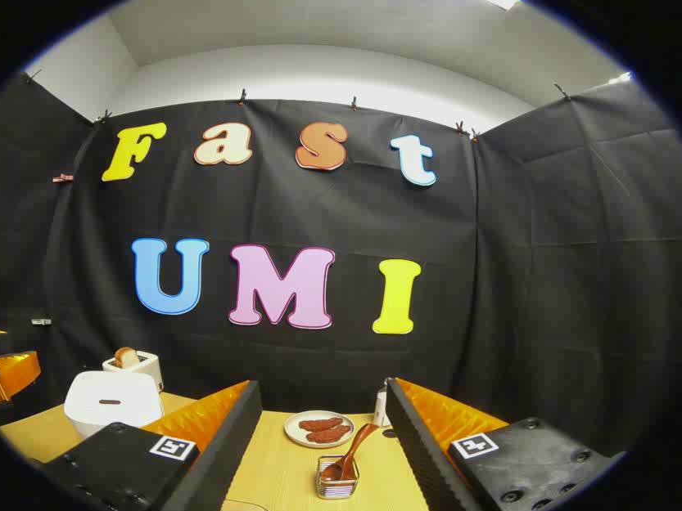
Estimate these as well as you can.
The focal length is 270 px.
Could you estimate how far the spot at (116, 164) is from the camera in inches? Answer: Its depth is about 26.7 inches.
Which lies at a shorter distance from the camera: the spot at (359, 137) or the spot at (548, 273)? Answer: The spot at (548, 273) sits closer.
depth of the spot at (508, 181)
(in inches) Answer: The spot at (508, 181) sits about 36.3 inches away.
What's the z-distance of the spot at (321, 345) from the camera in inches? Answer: It's about 33.9 inches away.
